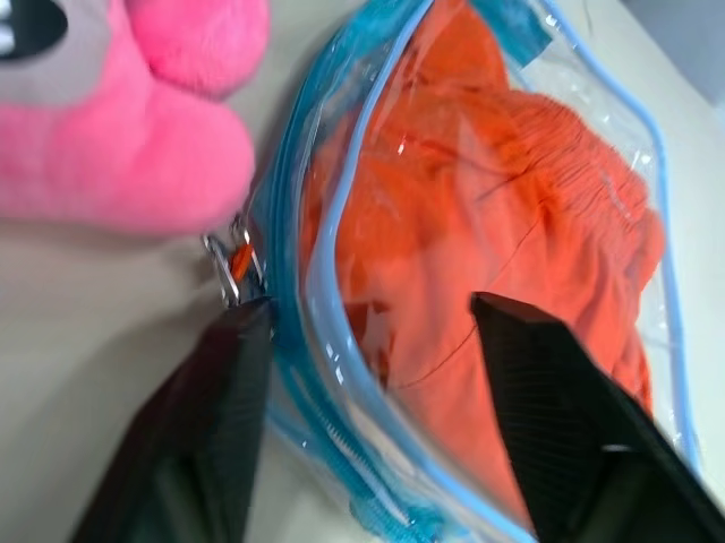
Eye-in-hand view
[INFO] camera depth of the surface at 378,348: 11.4 cm.
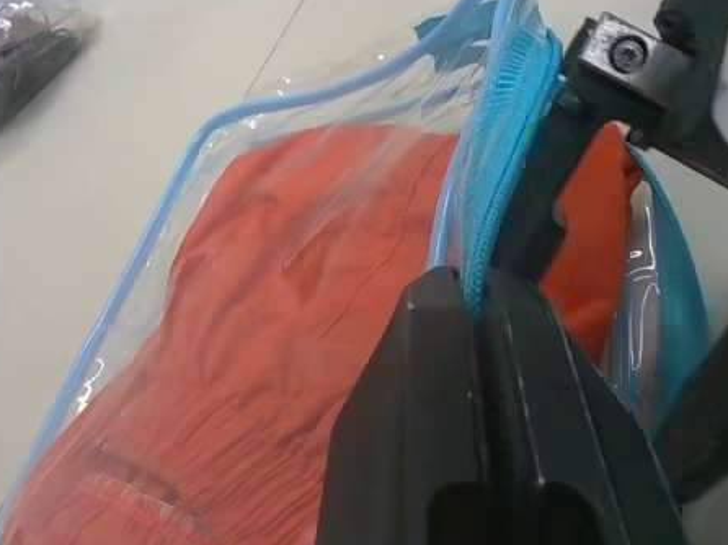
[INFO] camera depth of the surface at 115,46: 52.0 cm.
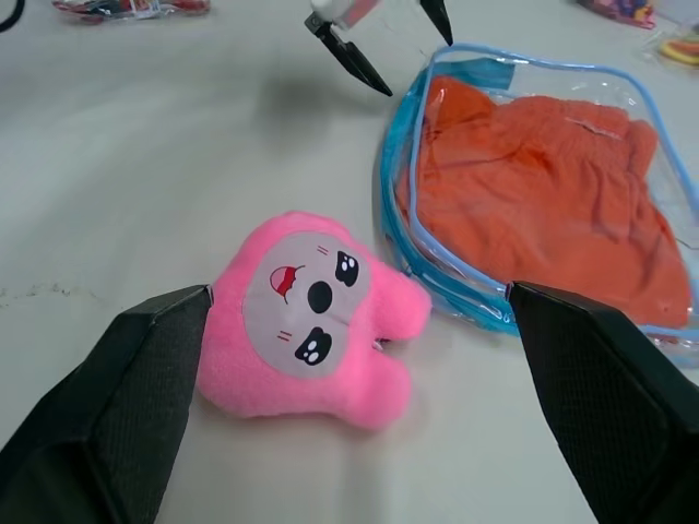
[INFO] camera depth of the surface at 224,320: 15.9 cm.
